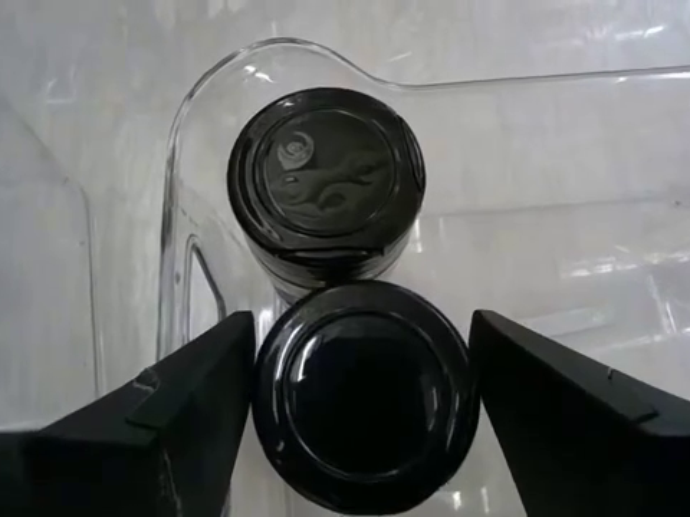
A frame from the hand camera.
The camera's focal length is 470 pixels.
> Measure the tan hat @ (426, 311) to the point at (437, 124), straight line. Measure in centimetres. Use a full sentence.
I don't see any tan hat in this image.
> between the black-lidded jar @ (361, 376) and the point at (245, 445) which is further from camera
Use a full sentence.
Of the black-lidded jar @ (361, 376) and the point at (245, 445), the one farther from the camera is the point at (245, 445).
